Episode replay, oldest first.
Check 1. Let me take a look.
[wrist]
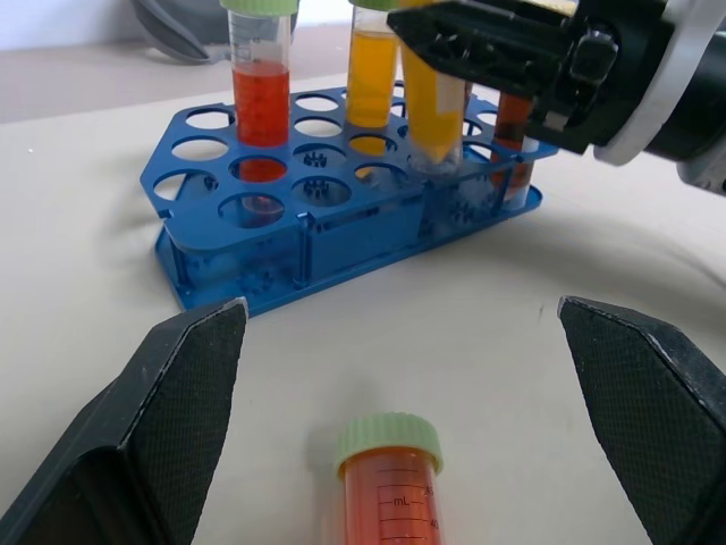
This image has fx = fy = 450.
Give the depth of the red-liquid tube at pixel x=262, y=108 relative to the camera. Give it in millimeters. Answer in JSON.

{"value_mm": 224}

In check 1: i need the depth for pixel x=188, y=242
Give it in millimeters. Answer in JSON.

{"value_mm": 173}

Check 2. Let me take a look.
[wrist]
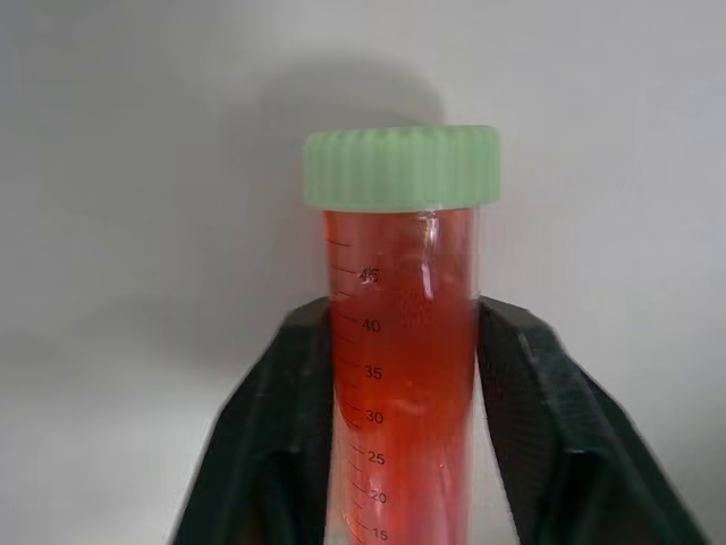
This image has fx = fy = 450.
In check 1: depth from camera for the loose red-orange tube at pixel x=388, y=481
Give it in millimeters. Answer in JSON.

{"value_mm": 127}

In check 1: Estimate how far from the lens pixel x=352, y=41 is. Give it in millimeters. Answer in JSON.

{"value_mm": 244}

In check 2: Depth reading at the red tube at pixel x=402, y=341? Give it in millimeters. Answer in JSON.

{"value_mm": 85}

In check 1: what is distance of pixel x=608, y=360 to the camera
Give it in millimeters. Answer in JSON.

{"value_mm": 83}

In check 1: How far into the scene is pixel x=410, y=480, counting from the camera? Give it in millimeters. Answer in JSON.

{"value_mm": 127}

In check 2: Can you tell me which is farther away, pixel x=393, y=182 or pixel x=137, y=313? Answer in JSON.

{"value": "pixel x=137, y=313"}

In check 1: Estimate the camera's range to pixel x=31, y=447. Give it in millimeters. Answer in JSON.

{"value_mm": 148}

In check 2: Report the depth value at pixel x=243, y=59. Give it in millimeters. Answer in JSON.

{"value_mm": 90}

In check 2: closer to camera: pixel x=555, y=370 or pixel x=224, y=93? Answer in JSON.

{"value": "pixel x=555, y=370"}

